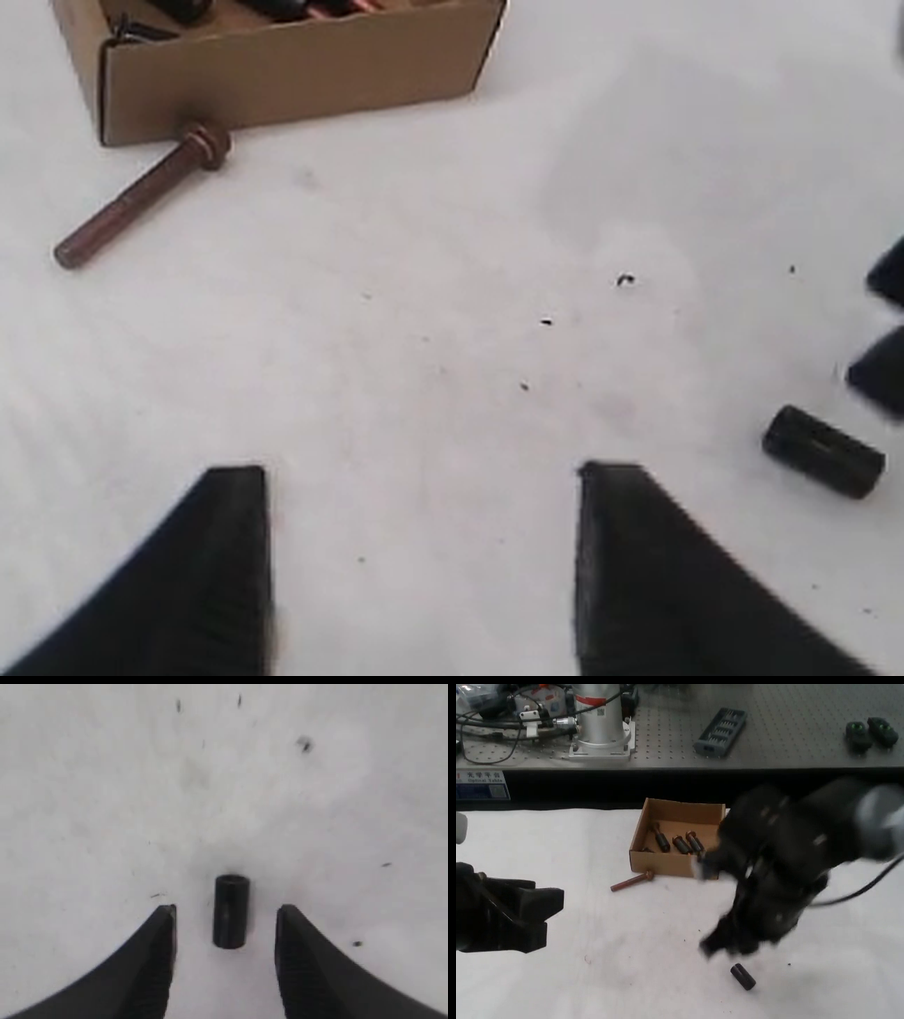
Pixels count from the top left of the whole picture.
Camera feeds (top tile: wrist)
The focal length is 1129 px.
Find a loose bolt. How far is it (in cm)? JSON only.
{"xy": [145, 197], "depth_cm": 37.4}
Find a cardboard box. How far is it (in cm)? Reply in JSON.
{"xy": [296, 72], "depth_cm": 39.6}
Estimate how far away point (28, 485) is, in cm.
31.2
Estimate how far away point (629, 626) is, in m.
0.096
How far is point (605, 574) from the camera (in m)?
0.104
